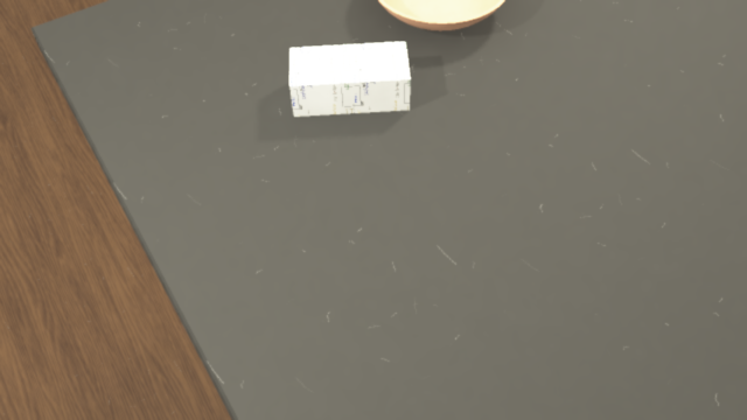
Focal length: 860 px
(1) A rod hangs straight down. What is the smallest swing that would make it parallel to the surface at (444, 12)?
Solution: 90 degrees.
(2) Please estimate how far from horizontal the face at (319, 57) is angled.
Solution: 0 degrees.
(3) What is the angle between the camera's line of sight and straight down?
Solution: 38 degrees.
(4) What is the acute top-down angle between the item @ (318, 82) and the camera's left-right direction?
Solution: 3 degrees.
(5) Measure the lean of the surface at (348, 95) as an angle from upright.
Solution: 0 degrees.
